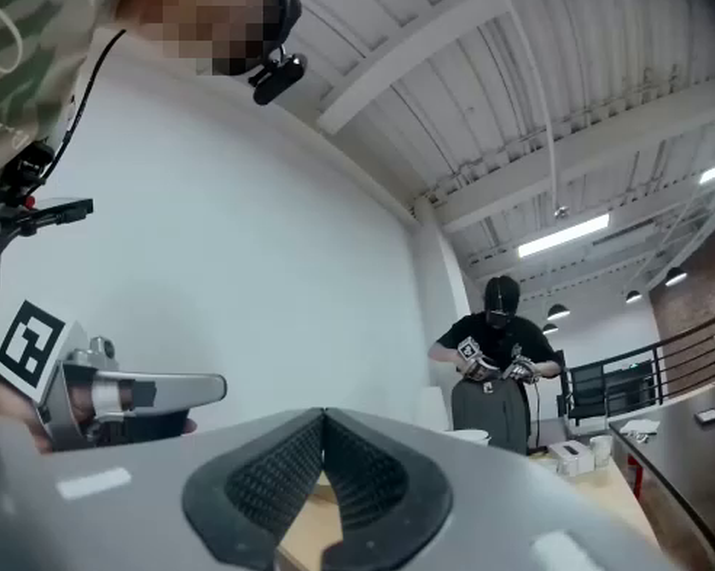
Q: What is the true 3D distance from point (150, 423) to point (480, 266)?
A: about 4.51 m
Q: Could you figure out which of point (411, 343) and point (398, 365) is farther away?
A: point (411, 343)
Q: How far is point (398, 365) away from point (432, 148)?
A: about 1.88 m
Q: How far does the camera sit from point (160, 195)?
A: about 0.56 m
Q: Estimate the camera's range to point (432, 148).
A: about 1.86 m
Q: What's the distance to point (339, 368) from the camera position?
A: about 0.95 m
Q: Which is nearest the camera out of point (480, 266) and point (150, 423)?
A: point (150, 423)
